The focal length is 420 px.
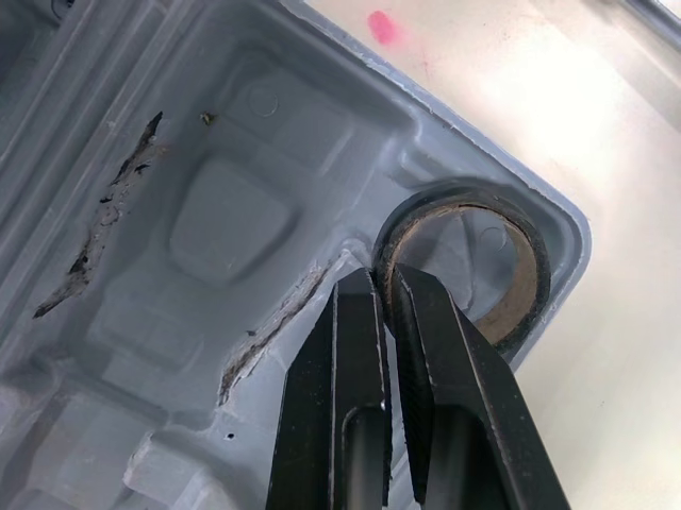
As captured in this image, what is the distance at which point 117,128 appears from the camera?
97mm

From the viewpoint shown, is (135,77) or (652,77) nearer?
(135,77)

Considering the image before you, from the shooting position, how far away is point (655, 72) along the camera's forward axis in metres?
0.117

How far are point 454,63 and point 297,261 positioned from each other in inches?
2.69

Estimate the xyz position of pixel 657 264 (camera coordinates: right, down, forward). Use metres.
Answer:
(0.095, 0.003, 0.124)

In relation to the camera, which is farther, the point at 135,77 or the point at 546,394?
the point at 546,394

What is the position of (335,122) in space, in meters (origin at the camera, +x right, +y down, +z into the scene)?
(-0.002, -0.034, 0.106)

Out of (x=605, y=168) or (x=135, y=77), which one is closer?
(x=135, y=77)

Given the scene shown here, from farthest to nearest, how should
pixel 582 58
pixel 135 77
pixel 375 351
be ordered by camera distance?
pixel 582 58
pixel 135 77
pixel 375 351

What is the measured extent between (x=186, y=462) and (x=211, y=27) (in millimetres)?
115

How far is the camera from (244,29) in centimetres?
9.8

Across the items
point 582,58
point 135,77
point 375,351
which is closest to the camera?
point 375,351

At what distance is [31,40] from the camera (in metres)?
0.099

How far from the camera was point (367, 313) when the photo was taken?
7.5 centimetres

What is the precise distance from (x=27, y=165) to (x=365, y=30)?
9.0 cm

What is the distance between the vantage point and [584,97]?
0.382 feet

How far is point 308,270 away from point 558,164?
76 millimetres

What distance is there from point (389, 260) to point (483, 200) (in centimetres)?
2.7

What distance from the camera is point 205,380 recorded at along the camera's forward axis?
0.381 feet

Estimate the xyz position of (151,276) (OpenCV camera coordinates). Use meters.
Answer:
(-0.051, 0.006, 0.111)

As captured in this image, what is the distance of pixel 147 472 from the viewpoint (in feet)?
0.389

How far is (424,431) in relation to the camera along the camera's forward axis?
0.200ft

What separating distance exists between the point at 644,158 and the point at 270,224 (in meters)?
0.109
